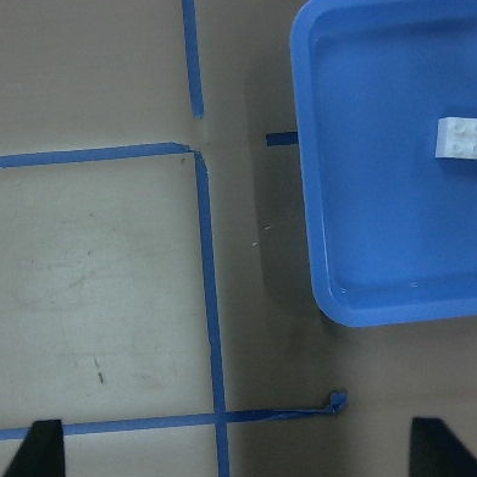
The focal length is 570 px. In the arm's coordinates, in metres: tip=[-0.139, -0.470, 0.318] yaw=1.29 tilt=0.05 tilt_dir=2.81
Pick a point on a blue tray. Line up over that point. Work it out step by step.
Blue tray: at (421, 237)
Where the gripper would land: (212, 265)
Offset right in the picture ≈ 0.178 m
Offset up in the picture ≈ 0.021 m
Picture right, in the arm's axes = (cos(yaw), sin(yaw)) = (cos(1.29), sin(1.29)) = (0.277, 0.961)
Picture up, in the arm's axes = (-sin(yaw), cos(yaw)) = (-0.961, 0.277)
Move = offset right × picture right + offset up × picture up = 0.178 × (0.277, 0.961) + 0.021 × (-0.961, 0.277) = (0.029, 0.177) m
New position = tip + move = (-0.139, -0.470) + (0.029, 0.177) = (-0.110, -0.293) m
Length of the move = √(0.029² + 0.177²) = 0.179 m
Lined up before moving (within 0.02 m)? 0.179 ≥ 0.02, so no
